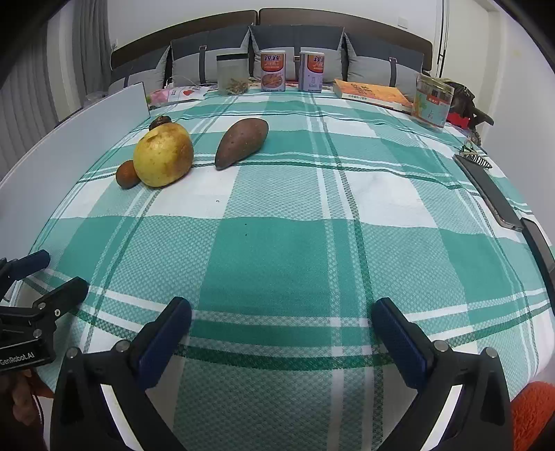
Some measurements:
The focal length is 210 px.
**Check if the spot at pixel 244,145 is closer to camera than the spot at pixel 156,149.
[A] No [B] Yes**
[A] No

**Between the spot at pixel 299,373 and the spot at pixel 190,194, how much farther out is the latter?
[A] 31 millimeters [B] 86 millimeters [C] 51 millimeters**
[B] 86 millimeters

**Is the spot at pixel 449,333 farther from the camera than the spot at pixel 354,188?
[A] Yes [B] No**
[B] No

